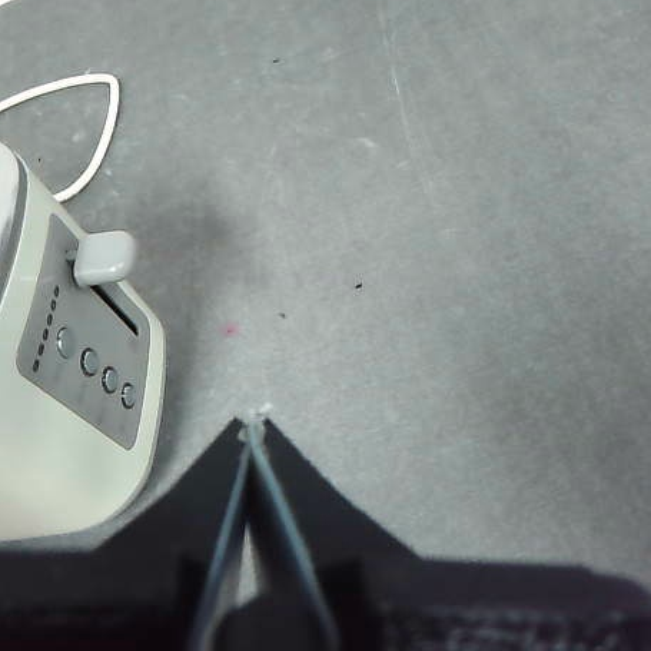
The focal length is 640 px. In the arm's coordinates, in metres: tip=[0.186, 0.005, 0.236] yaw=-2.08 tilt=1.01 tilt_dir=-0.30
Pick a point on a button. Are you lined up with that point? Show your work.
Button: pixel (89, 362)
Where the gripper would land if lowered straight down: (398, 616)
Offset right in the picture ≈ -0.123 m
Offset up in the picture ≈ 0.099 m
Picture right, in the arm's axes = (cos(yaw), sin(yaw)) = (cos(-2.08), sin(-2.08)) = (-0.487, -0.873)
Picture up, in the arm's axes = (-sin(yaw), cos(yaw)) = (0.873, -0.487)
Move = offset right × picture right + offset up × picture up = -0.123 × (-0.487, -0.873) + 0.099 × (0.873, -0.487) = (0.146, 0.059) m
Goal = tip + move = (0.186, 0.005) + (0.146, 0.059) = (0.332, 0.064) m
Length of the move = √(0.146² + 0.059²) = 0.157 m
Lined up (within 0.02 m)? 0.157 ≥ 0.02, so no
